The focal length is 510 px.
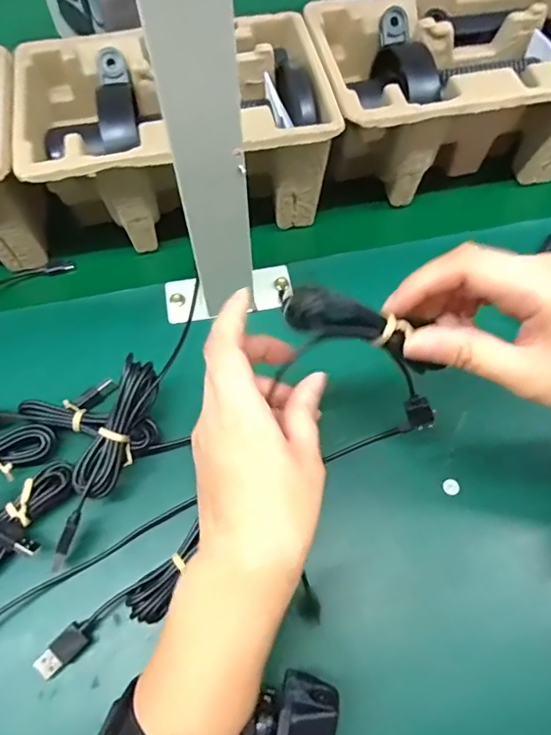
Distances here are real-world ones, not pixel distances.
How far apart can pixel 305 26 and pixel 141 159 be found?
0.612 feet

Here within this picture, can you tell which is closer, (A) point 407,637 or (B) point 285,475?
(B) point 285,475

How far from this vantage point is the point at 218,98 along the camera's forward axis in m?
0.243

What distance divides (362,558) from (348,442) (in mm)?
80

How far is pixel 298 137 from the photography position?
360 mm

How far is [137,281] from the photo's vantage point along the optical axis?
442 millimetres

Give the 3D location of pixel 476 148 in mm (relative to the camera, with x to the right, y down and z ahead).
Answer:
(179, -194, 455)

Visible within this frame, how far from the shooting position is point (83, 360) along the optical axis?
0.418 metres

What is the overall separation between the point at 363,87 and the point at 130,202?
23.7 cm

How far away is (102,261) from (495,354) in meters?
0.332

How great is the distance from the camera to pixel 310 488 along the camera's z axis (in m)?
0.239

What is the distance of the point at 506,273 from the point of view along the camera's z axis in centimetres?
22.5

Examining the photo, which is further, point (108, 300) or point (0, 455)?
point (108, 300)

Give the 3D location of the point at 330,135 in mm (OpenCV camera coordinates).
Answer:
(38, -163, 359)

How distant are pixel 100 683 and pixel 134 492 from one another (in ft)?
0.381

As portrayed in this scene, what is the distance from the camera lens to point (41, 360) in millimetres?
404

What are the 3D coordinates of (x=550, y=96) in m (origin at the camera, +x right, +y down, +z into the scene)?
(0.202, -0.199, 0.376)

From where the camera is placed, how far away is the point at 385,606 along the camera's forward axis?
1.146 ft

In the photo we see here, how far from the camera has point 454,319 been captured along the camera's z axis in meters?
0.270

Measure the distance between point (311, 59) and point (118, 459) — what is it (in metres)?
0.325

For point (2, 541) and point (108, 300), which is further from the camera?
point (108, 300)

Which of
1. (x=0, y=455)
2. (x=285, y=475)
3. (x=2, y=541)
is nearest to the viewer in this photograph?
(x=285, y=475)

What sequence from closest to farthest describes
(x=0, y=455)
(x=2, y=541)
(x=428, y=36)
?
(x=2, y=541) < (x=0, y=455) < (x=428, y=36)
